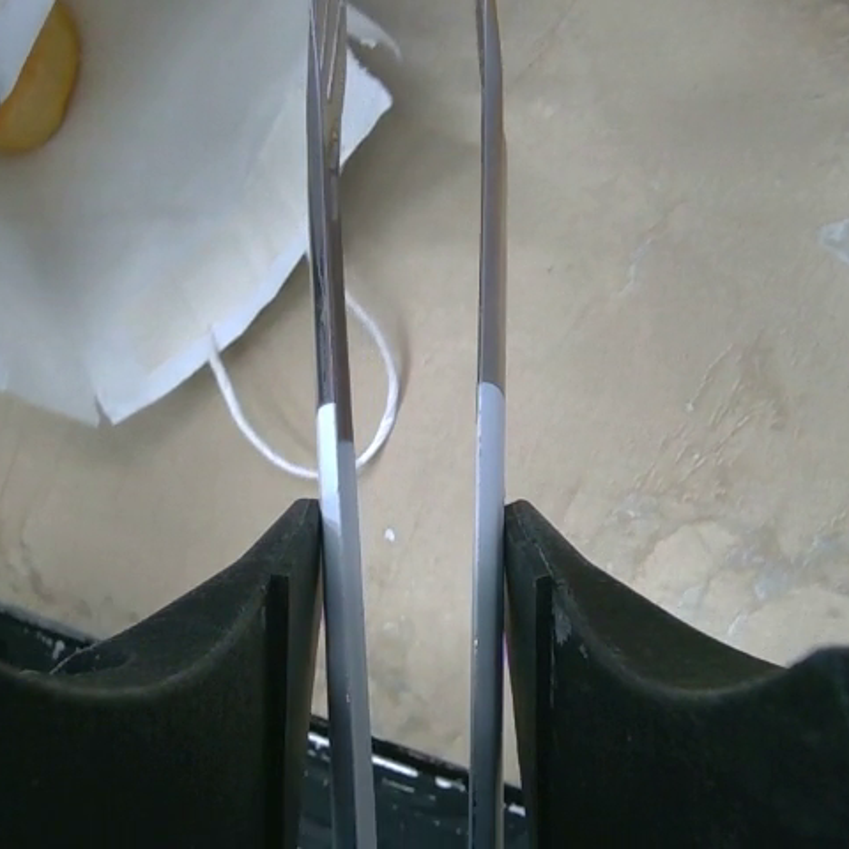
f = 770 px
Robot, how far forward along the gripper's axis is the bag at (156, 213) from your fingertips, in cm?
25.7 centimetres forward.
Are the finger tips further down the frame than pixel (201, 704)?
No.
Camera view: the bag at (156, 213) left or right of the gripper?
Going by the photo, left.
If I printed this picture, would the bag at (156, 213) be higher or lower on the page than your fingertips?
In the picture, the bag at (156, 213) appears higher than the fingertips.
